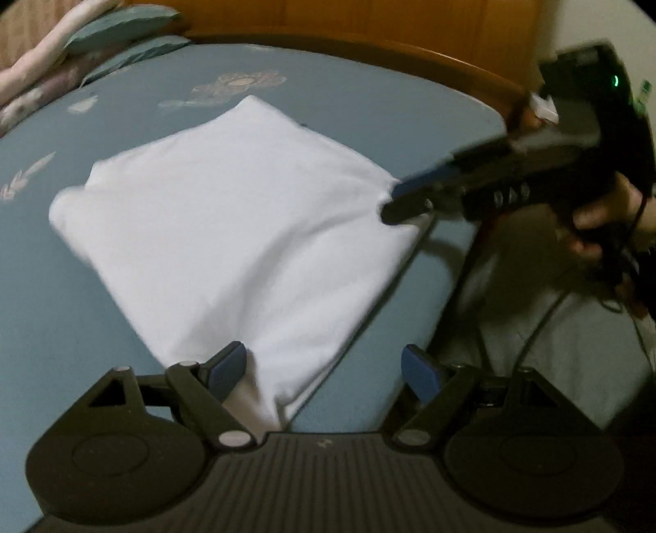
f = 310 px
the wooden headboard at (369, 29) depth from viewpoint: 21.1 inches.
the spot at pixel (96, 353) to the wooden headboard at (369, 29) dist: 30.6 inches.
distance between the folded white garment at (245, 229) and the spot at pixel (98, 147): 12.2 inches.
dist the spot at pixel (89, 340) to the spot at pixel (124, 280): 1.8 inches.
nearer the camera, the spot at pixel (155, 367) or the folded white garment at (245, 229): The spot at pixel (155, 367).
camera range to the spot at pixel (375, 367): 6.2 inches.
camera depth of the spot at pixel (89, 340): 5.8 inches.
